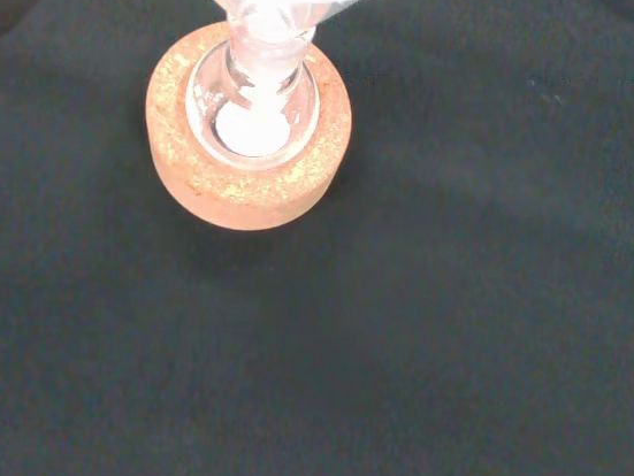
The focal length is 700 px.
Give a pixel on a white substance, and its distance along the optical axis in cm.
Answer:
(254, 124), 26.0 cm

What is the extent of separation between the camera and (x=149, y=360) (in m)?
0.265

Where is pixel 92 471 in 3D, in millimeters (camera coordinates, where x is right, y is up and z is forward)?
(-80, -84, 250)

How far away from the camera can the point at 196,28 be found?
30.9cm

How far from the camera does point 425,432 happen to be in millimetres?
276

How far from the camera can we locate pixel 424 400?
0.918 ft

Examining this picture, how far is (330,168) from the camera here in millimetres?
271

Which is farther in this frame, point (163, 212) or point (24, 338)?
point (163, 212)

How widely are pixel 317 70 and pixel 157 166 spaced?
0.242 ft

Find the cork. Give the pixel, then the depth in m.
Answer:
(250, 182), 0.263 m

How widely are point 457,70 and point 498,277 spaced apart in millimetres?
99

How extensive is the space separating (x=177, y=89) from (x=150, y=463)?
0.139m

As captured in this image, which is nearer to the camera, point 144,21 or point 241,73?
point 241,73

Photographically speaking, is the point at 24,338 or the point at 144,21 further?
the point at 144,21

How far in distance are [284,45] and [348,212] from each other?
9.7cm

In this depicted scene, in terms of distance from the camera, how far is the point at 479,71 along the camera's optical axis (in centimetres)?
32.9

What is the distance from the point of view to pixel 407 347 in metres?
0.285

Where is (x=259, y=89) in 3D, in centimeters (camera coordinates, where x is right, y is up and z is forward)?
(-2.0, 5.1, 24.0)

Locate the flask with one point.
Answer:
[252, 96]

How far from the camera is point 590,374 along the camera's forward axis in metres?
0.296
